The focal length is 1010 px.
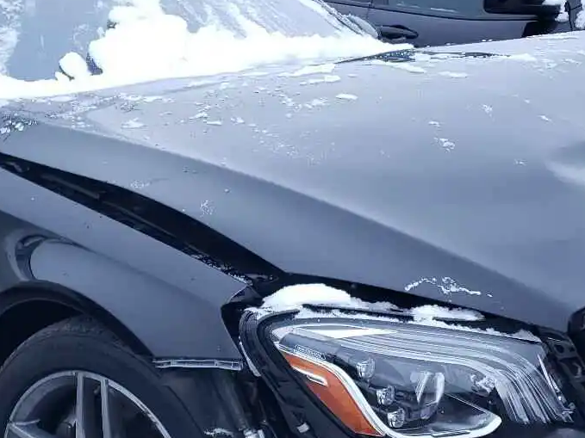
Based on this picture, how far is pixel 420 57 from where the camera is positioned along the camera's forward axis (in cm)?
305

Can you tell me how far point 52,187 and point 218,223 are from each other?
1.50ft

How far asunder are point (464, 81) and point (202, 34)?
84 centimetres

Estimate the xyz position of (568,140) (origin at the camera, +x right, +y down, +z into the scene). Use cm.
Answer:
(59, -17, 228)

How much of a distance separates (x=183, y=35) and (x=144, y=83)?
1.36 ft

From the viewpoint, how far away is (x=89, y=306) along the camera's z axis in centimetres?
200

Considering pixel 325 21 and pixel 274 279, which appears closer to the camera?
pixel 274 279

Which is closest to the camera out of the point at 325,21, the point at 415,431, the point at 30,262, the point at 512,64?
the point at 415,431

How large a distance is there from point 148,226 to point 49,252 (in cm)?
26

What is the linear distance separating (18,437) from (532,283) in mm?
1197

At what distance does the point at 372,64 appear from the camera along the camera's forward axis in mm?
2875

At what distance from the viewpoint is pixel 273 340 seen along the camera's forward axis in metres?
1.77

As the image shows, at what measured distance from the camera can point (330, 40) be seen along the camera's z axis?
11.0ft

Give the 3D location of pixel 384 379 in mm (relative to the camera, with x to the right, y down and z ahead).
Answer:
(153, 270, 1708)

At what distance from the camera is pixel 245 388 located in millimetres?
1801

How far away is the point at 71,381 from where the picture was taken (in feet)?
6.92

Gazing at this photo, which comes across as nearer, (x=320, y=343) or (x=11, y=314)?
(x=320, y=343)

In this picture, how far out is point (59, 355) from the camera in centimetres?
209

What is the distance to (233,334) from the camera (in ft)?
5.96

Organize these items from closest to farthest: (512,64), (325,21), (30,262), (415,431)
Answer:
(415,431), (30,262), (512,64), (325,21)

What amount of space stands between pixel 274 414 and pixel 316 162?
0.54 meters

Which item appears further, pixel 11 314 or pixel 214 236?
pixel 11 314

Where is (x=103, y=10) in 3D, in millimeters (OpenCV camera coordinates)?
(-547, -601, 2925)
